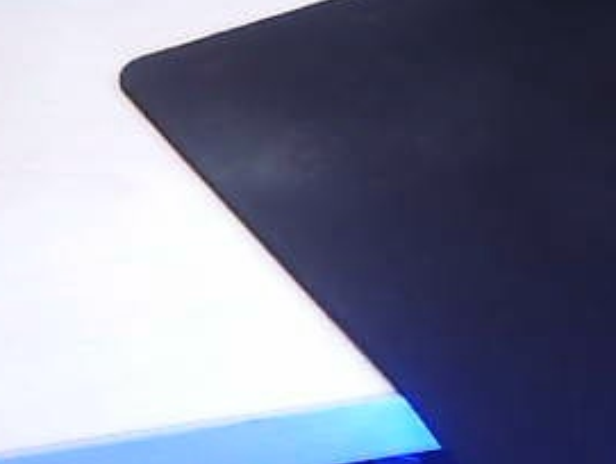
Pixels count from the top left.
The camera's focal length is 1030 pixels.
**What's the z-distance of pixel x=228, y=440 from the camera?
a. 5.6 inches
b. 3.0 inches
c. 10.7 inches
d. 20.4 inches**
c.

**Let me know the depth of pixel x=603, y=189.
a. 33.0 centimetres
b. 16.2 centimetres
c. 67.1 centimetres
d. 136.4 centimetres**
a.

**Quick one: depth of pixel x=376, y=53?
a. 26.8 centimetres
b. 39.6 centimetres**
b.

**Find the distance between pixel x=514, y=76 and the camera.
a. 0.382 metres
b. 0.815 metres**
a.

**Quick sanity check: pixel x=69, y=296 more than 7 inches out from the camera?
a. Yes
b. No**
a.

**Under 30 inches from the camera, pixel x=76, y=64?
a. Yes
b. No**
a.

